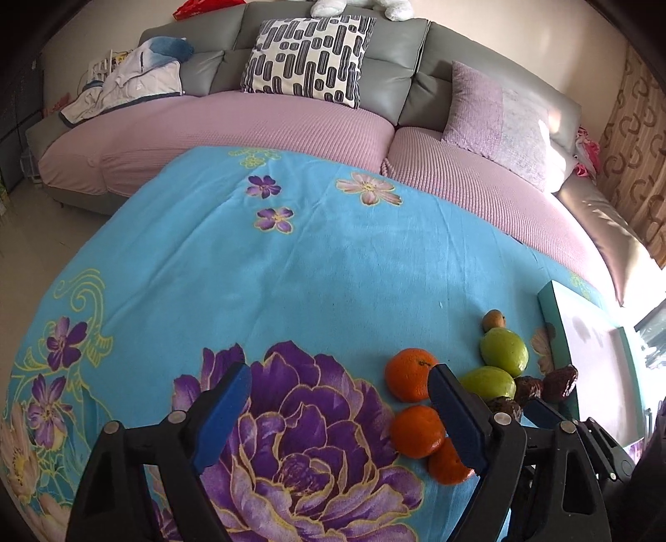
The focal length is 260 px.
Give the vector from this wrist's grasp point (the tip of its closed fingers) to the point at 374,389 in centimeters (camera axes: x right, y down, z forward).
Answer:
(2.5, 3.0, 3.6)

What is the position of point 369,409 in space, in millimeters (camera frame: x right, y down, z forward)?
(21, 76, 157)

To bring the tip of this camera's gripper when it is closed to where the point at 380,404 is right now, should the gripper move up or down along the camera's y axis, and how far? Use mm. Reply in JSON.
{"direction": "down", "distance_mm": 40}

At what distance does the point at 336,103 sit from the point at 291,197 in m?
0.564

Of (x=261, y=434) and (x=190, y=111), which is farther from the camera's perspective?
(x=190, y=111)

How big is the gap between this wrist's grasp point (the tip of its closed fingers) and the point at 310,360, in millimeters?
44

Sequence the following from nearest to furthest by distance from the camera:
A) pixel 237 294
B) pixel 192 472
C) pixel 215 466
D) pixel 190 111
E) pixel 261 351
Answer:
pixel 192 472 → pixel 215 466 → pixel 261 351 → pixel 237 294 → pixel 190 111

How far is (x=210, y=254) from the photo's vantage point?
202mm

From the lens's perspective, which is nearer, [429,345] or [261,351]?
[261,351]

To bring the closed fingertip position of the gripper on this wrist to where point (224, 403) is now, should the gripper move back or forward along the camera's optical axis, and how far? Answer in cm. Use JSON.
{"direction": "back", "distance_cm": 4.7}

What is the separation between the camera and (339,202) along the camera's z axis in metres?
0.283

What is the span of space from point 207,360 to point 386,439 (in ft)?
0.422

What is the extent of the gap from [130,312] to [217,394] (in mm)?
137

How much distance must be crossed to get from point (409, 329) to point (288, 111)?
569 millimetres

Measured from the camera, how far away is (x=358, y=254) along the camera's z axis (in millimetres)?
240

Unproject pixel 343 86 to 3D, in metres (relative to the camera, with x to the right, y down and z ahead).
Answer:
(0.017, -0.610, 0.569)

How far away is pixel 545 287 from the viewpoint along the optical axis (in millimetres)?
252

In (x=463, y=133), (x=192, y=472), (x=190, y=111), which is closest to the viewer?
(x=192, y=472)

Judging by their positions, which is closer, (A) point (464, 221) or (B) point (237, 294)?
(B) point (237, 294)

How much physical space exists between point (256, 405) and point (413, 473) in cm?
11.2

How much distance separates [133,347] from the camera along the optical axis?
5.45 inches

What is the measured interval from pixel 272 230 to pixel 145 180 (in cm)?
46.8

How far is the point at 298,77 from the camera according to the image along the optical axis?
1.771ft

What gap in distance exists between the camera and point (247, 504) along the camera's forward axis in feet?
0.341

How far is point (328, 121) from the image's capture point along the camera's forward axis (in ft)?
1.576

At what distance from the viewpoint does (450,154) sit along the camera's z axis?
1.657ft

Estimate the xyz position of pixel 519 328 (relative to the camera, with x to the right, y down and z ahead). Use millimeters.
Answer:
(203, 38, 231)
